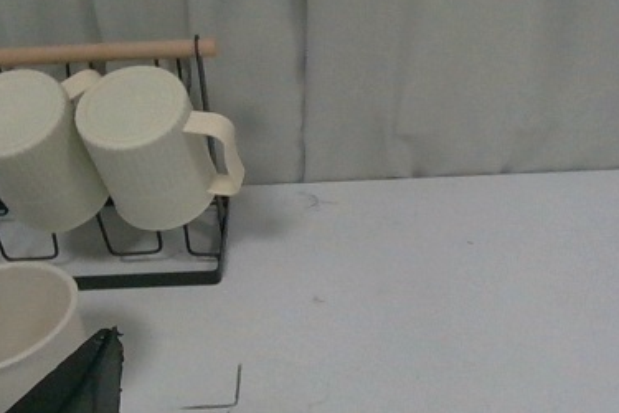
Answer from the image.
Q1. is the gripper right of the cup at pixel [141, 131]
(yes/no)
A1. yes

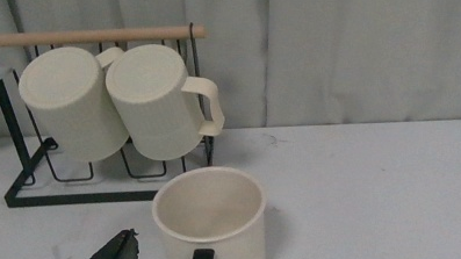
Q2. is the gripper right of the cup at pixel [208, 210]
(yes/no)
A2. yes

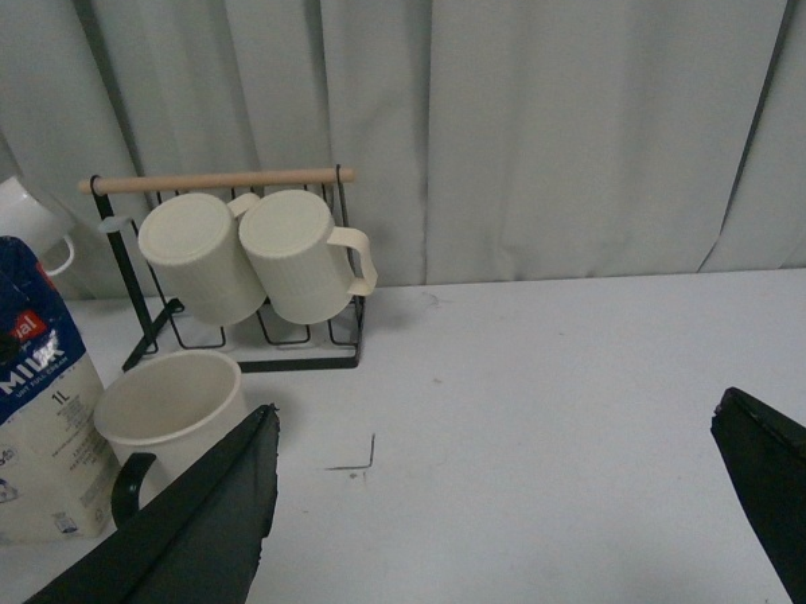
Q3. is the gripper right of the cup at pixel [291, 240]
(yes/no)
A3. yes

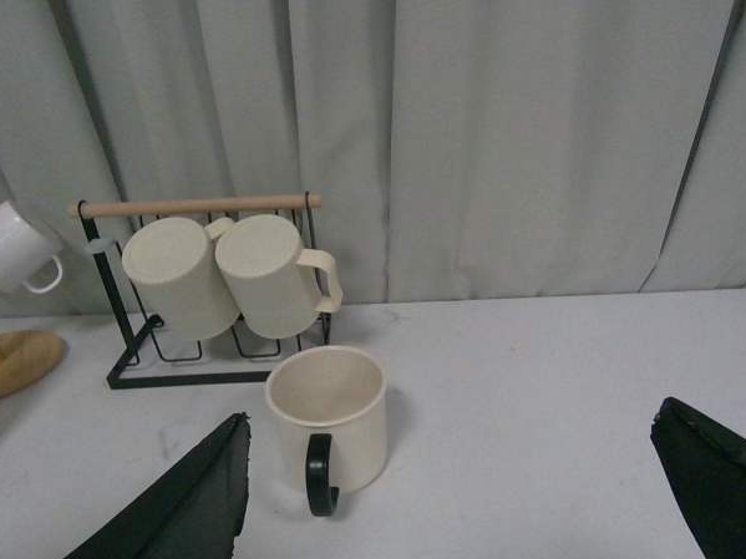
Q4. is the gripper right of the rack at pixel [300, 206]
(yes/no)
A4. yes

